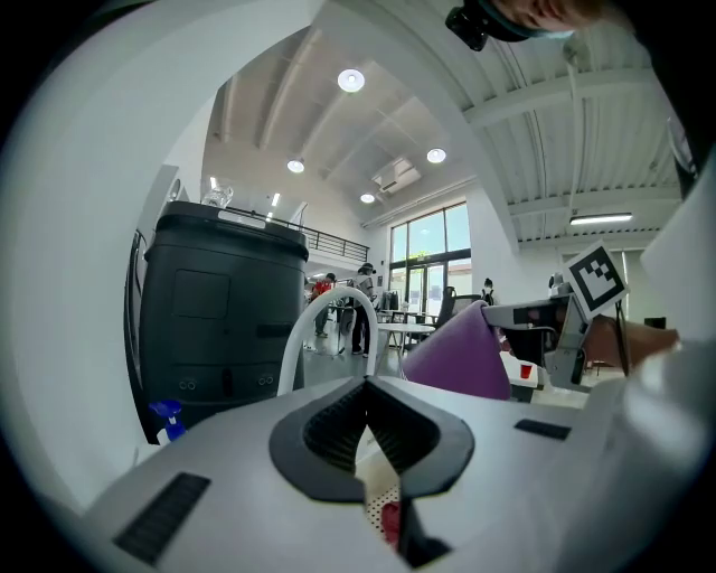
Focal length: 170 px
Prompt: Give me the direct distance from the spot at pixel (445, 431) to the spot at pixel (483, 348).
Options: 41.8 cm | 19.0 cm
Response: 19.0 cm

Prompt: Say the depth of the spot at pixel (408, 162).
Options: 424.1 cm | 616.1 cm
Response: 424.1 cm

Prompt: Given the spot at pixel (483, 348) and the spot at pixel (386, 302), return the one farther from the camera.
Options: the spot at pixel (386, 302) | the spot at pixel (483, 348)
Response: the spot at pixel (386, 302)

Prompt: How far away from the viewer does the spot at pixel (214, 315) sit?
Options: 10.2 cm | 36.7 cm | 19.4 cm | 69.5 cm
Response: 36.7 cm

